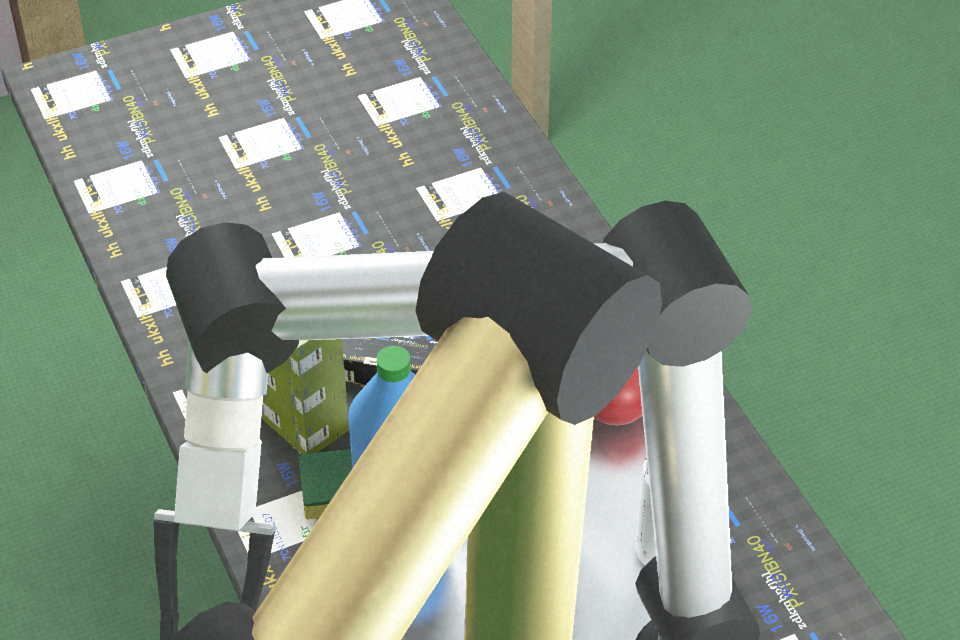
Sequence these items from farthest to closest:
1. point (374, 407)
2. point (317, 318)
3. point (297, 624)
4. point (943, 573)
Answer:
point (943, 573), point (374, 407), point (317, 318), point (297, 624)

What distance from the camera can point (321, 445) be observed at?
2.116m

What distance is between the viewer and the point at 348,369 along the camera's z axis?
2169 mm

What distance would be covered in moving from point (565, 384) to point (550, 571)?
23.5 centimetres

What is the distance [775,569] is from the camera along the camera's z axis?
2.016 m

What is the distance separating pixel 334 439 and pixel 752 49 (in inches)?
75.06

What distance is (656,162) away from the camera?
358.4cm

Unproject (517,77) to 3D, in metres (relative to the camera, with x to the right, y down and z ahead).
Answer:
(0.067, -0.430, 3.563)

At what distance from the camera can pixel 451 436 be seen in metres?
1.203

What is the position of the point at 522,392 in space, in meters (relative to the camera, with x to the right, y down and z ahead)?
(0.026, 0.044, 1.221)

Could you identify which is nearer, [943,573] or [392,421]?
[392,421]

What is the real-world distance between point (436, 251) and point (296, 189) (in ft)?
3.821

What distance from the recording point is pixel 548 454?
4.311 ft

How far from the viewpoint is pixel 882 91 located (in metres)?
3.713

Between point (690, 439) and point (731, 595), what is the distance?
276 millimetres

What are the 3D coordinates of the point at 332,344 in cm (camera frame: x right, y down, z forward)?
(-14.9, 2.5, 202.5)

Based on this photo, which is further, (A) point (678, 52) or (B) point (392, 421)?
(A) point (678, 52)

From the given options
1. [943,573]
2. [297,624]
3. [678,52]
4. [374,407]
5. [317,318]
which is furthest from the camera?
[678,52]

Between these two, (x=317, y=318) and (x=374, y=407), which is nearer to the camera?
(x=317, y=318)

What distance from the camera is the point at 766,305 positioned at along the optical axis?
3.347m

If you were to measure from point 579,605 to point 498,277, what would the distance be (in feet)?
2.698

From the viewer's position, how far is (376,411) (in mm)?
1812

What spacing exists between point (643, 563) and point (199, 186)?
2.453 feet
